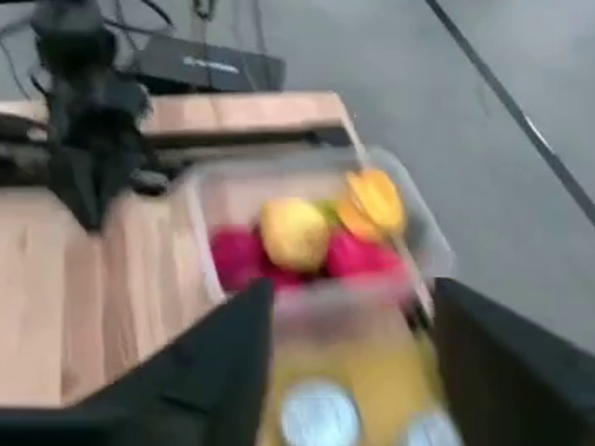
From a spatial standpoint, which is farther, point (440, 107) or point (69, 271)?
point (440, 107)

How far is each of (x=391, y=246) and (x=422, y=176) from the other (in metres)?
1.595

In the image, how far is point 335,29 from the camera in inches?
106.36

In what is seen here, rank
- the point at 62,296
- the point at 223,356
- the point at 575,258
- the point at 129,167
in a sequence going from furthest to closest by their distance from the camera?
the point at 575,258 → the point at 62,296 → the point at 129,167 → the point at 223,356

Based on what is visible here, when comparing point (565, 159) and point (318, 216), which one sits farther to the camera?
point (565, 159)

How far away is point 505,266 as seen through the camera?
192.3cm

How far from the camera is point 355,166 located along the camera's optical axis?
2.184 ft

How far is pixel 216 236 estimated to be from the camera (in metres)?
0.586

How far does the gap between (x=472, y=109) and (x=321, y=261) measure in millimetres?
2121

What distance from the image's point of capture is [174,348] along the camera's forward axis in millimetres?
74

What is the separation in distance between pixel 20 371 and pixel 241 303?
57.1cm

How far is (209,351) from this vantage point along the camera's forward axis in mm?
73

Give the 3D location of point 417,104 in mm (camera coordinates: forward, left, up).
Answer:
(2428, -540, 537)

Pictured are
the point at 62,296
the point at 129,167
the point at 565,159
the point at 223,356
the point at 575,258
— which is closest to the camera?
the point at 223,356

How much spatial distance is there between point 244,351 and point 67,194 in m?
0.474

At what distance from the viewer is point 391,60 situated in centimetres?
261.5

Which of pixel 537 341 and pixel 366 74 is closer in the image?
pixel 537 341

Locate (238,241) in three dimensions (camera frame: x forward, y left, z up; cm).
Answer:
(57.8, 6.3, -1.9)

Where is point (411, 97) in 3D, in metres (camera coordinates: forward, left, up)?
(2.457, -0.524, 0.574)

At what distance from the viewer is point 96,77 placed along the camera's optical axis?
0.532m

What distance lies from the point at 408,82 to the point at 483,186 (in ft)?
2.184

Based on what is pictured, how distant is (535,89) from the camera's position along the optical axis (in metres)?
2.674

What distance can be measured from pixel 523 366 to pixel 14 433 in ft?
0.189
